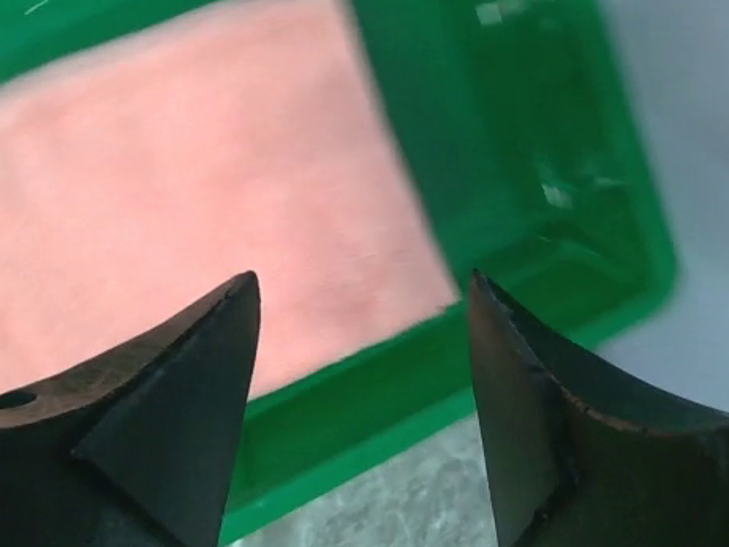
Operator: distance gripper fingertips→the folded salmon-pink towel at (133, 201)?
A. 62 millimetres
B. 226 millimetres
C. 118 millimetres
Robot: C.
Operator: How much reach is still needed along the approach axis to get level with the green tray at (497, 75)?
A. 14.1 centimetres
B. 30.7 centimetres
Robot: A.
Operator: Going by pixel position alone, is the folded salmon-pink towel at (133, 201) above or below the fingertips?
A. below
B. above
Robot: B.
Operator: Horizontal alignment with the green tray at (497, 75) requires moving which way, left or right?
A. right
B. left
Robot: A.
